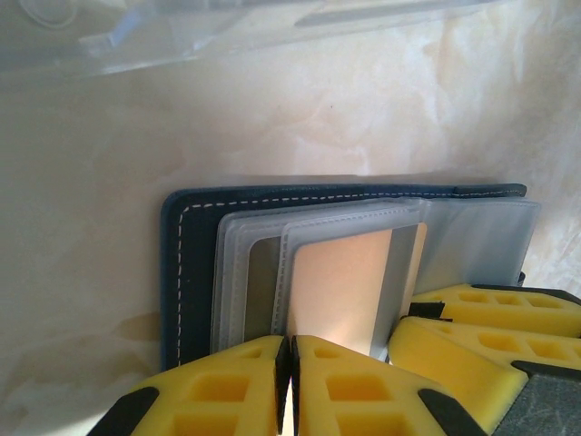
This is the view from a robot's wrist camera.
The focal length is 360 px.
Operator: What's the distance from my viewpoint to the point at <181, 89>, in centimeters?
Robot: 7 cm
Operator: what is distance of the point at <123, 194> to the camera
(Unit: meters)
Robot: 0.07 m
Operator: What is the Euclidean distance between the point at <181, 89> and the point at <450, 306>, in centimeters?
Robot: 11 cm
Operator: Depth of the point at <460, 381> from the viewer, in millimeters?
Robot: 98 mm
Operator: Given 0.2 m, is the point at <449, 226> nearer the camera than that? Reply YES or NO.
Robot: YES
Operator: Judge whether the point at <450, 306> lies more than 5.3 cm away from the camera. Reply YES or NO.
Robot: YES
